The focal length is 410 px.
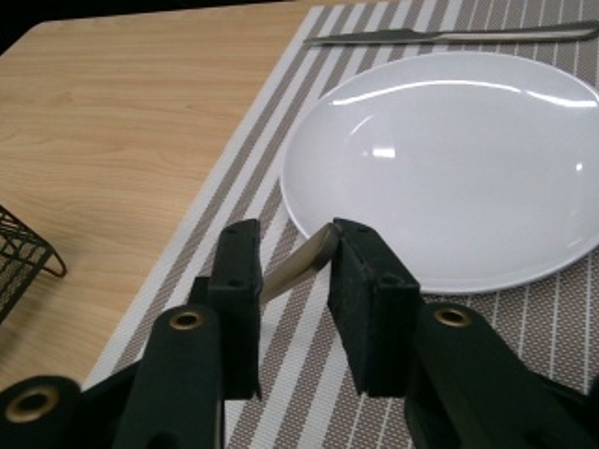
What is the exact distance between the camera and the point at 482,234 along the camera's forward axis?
0.796ft

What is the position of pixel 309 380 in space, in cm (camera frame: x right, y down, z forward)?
(0.5, 8.3, 21.6)

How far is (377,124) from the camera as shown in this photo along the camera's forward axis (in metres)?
0.31

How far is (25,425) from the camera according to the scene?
49 millimetres

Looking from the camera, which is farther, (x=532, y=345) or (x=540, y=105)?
(x=540, y=105)

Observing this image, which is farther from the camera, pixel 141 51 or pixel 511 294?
pixel 141 51

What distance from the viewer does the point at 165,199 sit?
0.32 meters

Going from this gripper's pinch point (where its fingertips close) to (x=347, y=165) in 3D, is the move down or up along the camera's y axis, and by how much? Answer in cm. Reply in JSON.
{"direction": "up", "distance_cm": 4.8}

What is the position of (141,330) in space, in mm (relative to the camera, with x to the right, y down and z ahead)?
(-103, 69, 255)

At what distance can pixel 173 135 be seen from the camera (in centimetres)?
36.6

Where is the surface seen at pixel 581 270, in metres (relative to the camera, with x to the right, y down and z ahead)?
(0.144, 0.024, 0.222)

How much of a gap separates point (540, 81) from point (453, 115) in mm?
56

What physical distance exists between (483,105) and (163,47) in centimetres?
35.9

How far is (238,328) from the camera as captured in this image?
0.07 m

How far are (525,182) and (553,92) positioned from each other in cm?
7.3

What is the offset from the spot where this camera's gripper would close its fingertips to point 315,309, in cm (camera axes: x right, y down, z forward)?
(1.1, 4.3, 12.7)

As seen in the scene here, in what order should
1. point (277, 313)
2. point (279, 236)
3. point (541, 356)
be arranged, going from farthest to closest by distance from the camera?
point (279, 236) > point (277, 313) > point (541, 356)

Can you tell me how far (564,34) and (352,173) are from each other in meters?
0.19

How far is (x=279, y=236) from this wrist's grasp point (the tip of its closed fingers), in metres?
0.16

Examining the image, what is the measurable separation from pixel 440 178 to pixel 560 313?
102mm

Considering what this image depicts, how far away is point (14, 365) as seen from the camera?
259mm

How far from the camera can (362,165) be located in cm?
29.1

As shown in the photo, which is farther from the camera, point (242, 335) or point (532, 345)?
point (532, 345)

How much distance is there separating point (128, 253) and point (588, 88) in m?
0.33

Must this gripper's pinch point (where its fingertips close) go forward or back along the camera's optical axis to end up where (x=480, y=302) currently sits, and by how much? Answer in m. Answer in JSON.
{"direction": "forward", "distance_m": 0.110}

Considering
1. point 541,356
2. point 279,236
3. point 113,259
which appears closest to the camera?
point 541,356

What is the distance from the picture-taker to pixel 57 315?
276 millimetres
